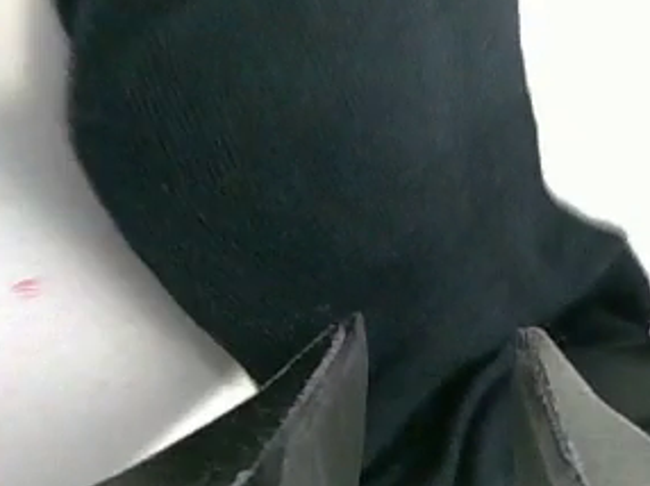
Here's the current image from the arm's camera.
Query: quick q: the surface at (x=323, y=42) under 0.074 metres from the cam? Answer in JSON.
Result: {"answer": false}
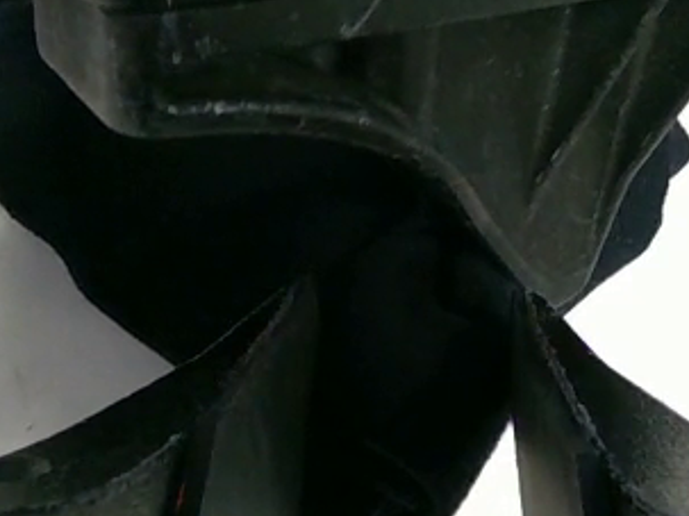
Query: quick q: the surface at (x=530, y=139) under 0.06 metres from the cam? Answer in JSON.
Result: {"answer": false}
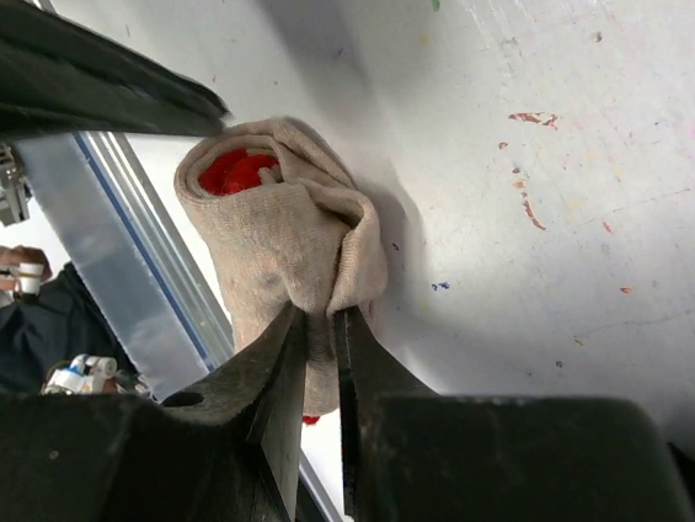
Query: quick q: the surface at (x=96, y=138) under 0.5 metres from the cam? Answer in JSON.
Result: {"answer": true}
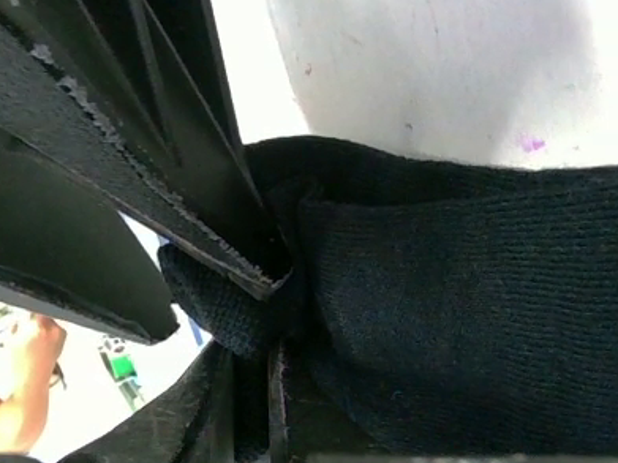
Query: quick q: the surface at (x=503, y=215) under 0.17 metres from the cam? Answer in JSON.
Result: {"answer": true}
